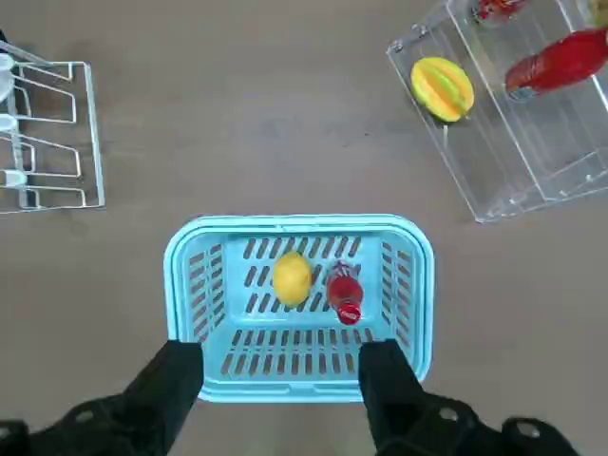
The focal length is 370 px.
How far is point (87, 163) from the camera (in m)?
0.601
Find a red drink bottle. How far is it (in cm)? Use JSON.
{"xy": [344, 292], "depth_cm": 47.3}
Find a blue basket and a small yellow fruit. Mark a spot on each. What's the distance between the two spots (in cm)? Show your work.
Blue basket: pixel (295, 222), depth ≈ 43.2 cm
Small yellow fruit: pixel (292, 277), depth ≈ 56.3 cm
Gap in the image plane ≈ 8.2 cm
Depth gap = 56.3 - 43.2 = 13.1 cm
Straight-line distance = √(gap in the image plane² + depth gap²) = √(8.2² + 13.1²) = 15.5 cm
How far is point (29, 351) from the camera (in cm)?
65.0
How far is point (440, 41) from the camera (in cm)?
56.0
